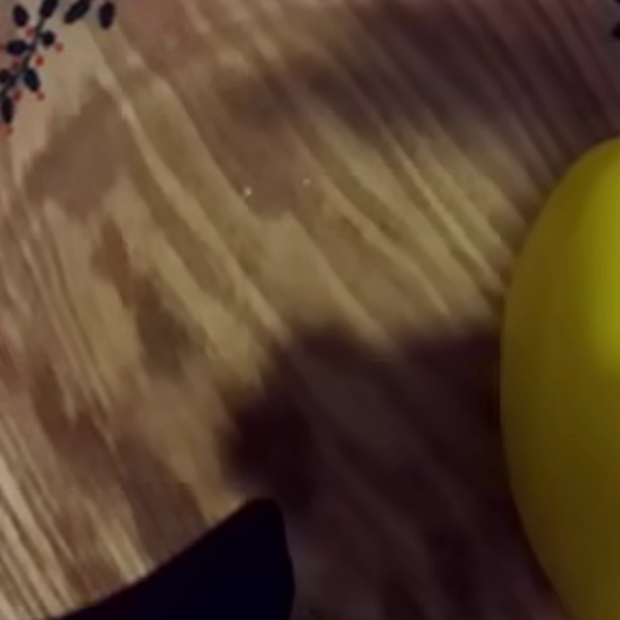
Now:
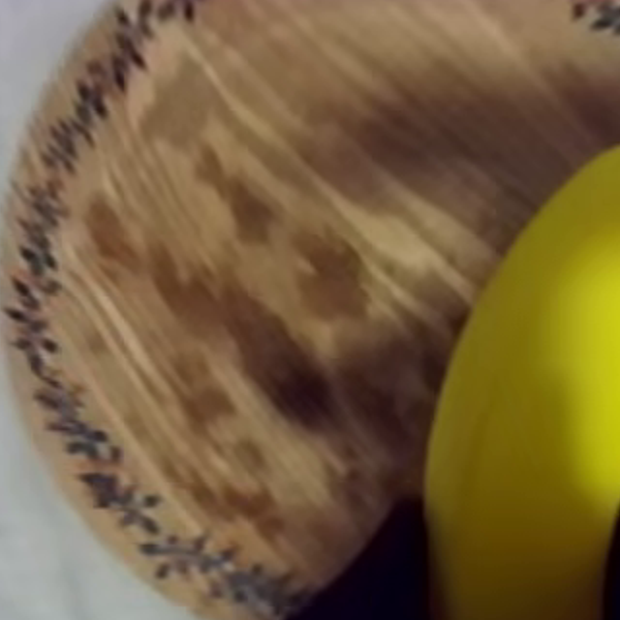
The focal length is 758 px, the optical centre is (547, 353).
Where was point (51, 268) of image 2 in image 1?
out of view
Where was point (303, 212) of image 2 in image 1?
[227, 343]
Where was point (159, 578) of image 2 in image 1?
out of view
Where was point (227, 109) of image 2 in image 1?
[142, 171]
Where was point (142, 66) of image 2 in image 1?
[36, 91]
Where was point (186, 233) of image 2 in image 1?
[75, 346]
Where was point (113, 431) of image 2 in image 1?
out of view
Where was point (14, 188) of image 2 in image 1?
out of view
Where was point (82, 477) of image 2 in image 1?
out of view
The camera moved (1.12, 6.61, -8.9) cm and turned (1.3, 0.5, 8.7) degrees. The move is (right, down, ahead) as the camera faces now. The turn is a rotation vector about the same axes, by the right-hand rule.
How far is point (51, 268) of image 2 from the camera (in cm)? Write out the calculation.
Same point in image 1: out of view, so can't triangulate
Depth by eye ~ 24.5 cm
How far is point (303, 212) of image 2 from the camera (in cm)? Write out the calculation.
Same point in image 1: (227, 343)
Lens distortion: too large to triangulate
Depth by eye ~ 26.4 cm
